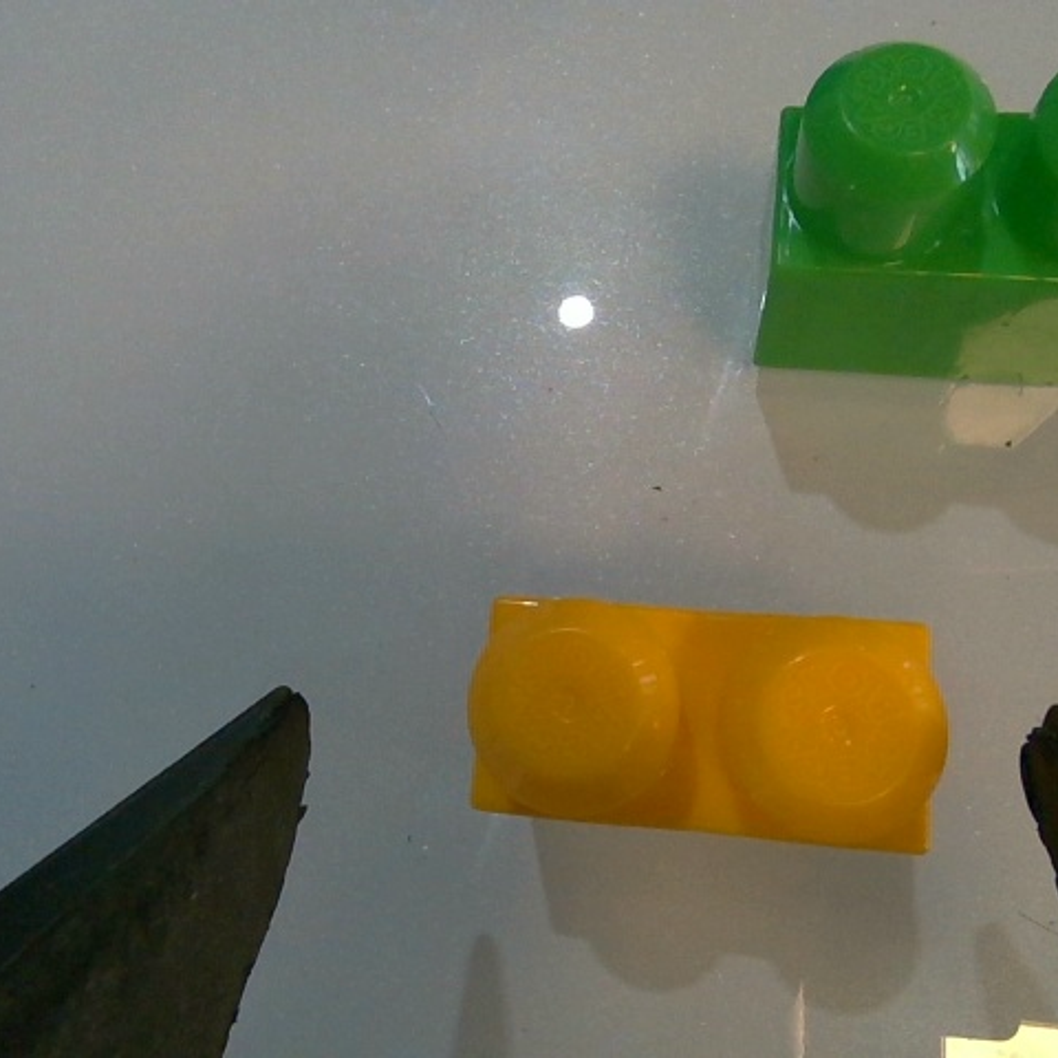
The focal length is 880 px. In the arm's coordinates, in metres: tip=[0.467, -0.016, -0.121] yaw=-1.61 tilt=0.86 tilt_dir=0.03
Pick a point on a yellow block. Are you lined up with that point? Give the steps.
Yellow block: pixel (710, 724)
Spot straight below the gripper: (660, 725)
Gap right in the picture: about 0.007 m
Gap up in the picture: about 0.003 m
Picture right, in the arm's axes = (cos(yaw), sin(yaw)) = (cos(-1.61), sin(-1.61)) = (-0.039, -0.999)
Picture up, in the arm's axes = (-sin(yaw), cos(yaw)) = (0.999, -0.039)
Move = gap right * picture right + gap up * picture up = 0.007 * (-0.039, -0.999) + 0.003 * (0.999, -0.039) = (0.003, -0.007) m
Goal = tip + move = (0.467, -0.016) + (0.003, -0.007) = (0.470, -0.023) m
Length of the move = sqrt(0.003^2 + (-0.007)^2) = 0.008 m
Lined up (within 0.02 m)? 0.008 < 0.02, so yes
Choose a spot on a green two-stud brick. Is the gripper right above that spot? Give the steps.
Green two-stud brick: pixel (984, 210)
Spot straight below the gripper: (660, 725)
Gap right in the picture: about 0.050 m
Gap up in the picture: about 0.079 m
Picture right, in the arm's axes = (cos(yaw), sin(yaw)) = (cos(-1.61), sin(-1.61)) = (-0.039, -0.999)
Picture up, in the arm's axes = (-sin(yaw), cos(yaw)) = (0.999, -0.039)
Move = gap right * picture right + gap up * picture up = 0.050 * (-0.039, -0.999) + 0.079 * (0.999, -0.039) = (0.077, -0.053) m
Goal = tip + move = (0.467, -0.016) + (0.077, -0.053) = (0.544, -0.069) m
Length of the move = sqrt(0.077^2 + (-0.053)^2) = 0.093 m
Lined up (within 0.02 m)? 0.093 >= 0.02, so no
